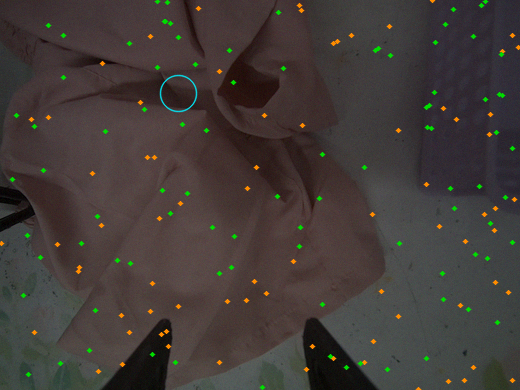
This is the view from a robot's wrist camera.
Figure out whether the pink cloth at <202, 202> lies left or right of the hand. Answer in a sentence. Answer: Relative to my fingers, the pink cloth at <202, 202> is on my left.
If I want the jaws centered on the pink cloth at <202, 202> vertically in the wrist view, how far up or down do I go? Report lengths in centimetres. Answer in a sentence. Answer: In the wrist view, the vertical jog that puts the tool tip in line with the pink cloth at <202, 202> is 1.7 centimetres up.
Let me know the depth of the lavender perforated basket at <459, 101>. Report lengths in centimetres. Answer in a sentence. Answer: The distance between the lens and the lavender perforated basket at <459, 101> is 16.5 centimetres.
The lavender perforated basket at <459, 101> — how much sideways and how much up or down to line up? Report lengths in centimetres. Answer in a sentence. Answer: To aim the arm at the lavender perforated basket at <459, 101>, jog it 16.9 centimetres right and 8.0 centimetres up.
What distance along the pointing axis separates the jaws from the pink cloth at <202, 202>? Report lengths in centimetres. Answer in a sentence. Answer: The approach-axis offset between the TCP and the pink cloth at <202, 202> is 8.5 centimetres.
